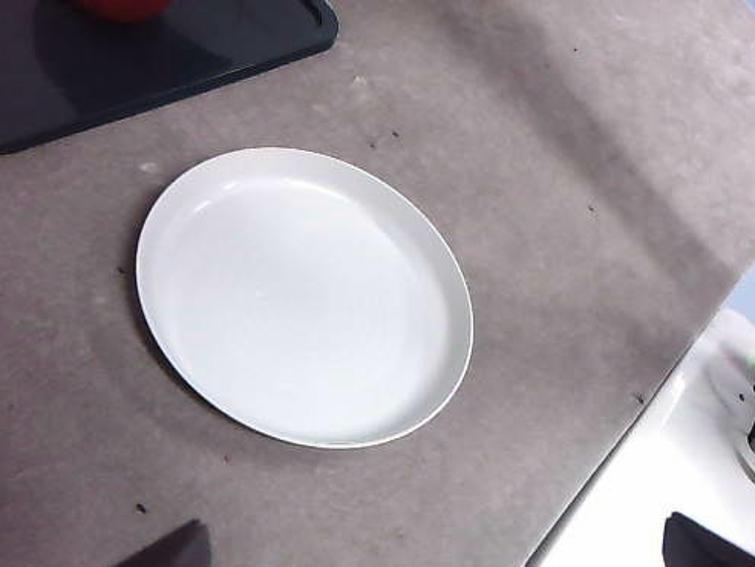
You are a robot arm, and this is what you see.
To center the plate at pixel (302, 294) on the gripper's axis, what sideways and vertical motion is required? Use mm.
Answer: Move 78 millimetres left and 28 millimetres down.
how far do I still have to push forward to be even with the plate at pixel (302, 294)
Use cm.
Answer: 27.8 centimetres from the fingertips.
